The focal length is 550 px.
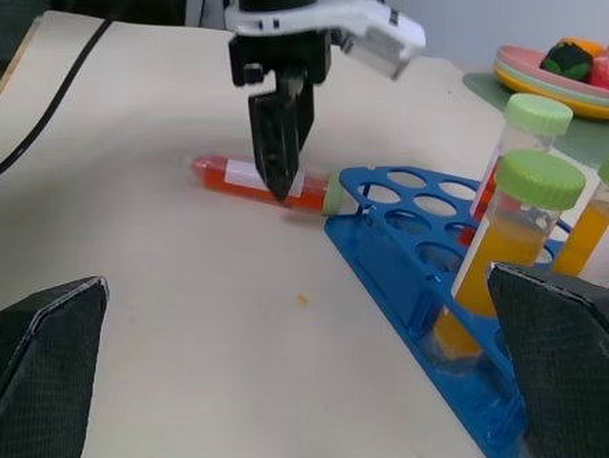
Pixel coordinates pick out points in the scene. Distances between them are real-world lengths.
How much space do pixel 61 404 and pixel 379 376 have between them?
0.227 metres

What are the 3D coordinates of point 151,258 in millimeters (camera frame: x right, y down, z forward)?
(-90, 17, 316)

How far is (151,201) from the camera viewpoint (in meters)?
0.368

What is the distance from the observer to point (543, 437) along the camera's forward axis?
0.284ft

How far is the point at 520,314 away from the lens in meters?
0.093

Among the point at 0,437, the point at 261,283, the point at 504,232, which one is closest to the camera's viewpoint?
the point at 0,437

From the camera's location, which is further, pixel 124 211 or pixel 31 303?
pixel 124 211

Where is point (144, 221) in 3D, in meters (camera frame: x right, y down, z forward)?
(-0.103, -0.005, 0.347)

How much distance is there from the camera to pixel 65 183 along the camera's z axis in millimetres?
363

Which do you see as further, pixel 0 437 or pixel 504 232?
pixel 504 232

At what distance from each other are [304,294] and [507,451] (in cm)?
13.2

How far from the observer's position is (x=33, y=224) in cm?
31.9

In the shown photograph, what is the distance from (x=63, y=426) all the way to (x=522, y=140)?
0.302 m

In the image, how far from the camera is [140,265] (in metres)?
0.309

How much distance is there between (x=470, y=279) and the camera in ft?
0.862

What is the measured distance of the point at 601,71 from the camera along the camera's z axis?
759mm

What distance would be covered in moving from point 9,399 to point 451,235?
30.1 cm

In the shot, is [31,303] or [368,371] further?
[368,371]

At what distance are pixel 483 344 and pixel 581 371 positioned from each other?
0.182m

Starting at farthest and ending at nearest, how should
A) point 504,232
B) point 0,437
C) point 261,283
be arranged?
point 261,283 → point 504,232 → point 0,437

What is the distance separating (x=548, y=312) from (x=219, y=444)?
0.174 m

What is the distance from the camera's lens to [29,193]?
344 mm

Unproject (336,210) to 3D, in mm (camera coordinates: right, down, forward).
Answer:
(22, -13, 392)
